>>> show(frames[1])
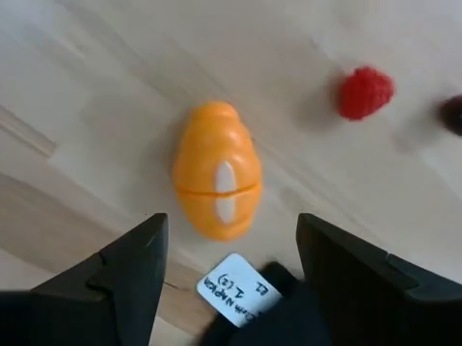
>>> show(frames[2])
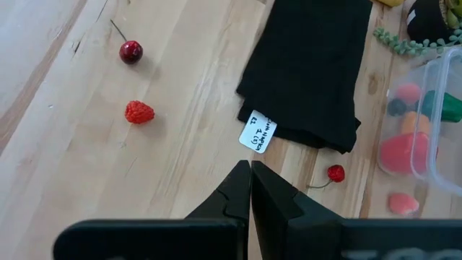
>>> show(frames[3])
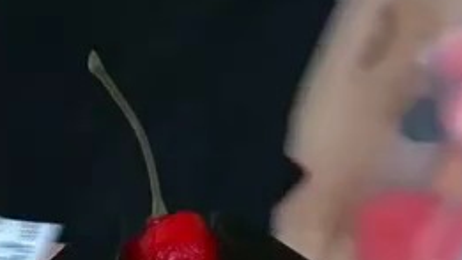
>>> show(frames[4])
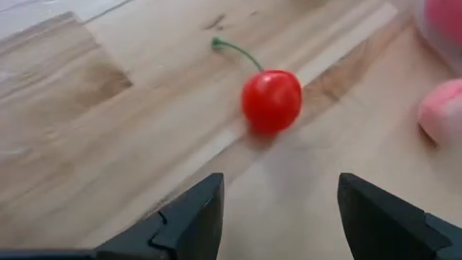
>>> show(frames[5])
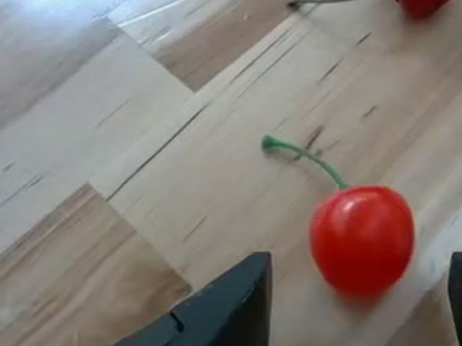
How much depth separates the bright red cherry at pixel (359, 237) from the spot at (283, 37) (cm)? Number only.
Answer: 4.6
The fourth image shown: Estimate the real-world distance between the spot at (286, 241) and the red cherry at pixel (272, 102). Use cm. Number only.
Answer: 5.3
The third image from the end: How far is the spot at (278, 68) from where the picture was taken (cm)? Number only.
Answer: 25.9
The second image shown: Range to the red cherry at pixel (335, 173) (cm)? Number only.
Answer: 29.2
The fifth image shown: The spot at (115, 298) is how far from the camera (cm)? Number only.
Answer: 11.9
